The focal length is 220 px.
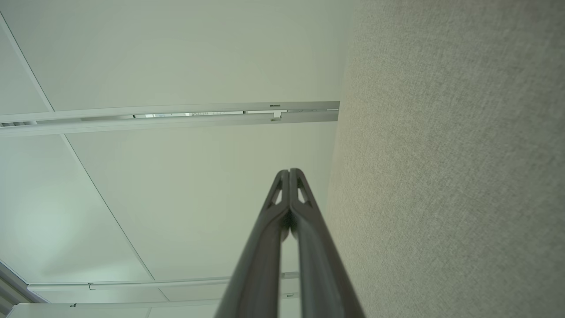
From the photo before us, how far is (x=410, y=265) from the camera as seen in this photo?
0.207 m

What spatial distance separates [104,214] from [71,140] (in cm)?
33.5

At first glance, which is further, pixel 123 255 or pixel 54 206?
pixel 123 255

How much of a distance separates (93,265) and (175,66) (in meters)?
1.069

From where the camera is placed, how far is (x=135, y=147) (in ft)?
2.463

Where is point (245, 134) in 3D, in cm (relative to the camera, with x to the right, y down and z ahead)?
(-12.8, -8.9, 76.6)

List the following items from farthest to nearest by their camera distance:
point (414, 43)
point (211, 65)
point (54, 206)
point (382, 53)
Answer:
point (54, 206), point (211, 65), point (382, 53), point (414, 43)

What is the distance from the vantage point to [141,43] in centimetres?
59.6

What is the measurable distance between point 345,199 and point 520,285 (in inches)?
10.35

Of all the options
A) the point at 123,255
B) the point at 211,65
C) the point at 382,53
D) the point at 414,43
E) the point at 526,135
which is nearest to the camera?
the point at 526,135

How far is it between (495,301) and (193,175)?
2.767ft

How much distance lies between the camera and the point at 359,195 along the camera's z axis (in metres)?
0.317

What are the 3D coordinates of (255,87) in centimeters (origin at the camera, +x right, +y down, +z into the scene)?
(-8.5, -22.8, 69.0)

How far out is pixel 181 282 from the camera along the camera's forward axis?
3.789 ft

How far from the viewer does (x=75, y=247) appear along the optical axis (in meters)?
0.949

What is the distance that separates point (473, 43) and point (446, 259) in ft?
0.507

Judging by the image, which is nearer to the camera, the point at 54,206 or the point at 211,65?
the point at 211,65

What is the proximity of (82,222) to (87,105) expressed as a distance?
0.529 meters

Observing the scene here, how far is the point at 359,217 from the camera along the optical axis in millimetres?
317

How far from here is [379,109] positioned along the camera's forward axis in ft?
0.817

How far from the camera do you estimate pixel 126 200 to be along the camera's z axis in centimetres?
84.9

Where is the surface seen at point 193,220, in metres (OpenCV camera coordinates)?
(-0.380, 0.262, 0.937)

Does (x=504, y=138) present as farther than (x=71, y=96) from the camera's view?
No
